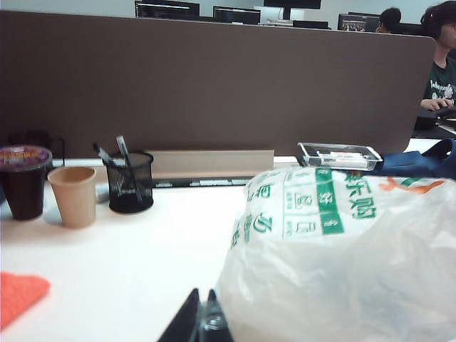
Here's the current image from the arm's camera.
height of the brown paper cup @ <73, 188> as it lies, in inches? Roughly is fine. about 4 inches
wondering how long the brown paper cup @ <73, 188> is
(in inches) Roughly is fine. about 4 inches
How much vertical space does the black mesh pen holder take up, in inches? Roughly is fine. about 4 inches
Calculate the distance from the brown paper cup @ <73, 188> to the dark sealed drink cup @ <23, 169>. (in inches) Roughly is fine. about 3 inches
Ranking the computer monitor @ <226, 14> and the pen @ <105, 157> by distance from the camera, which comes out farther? the computer monitor
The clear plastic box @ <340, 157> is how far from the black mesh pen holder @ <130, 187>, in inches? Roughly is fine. about 19 inches
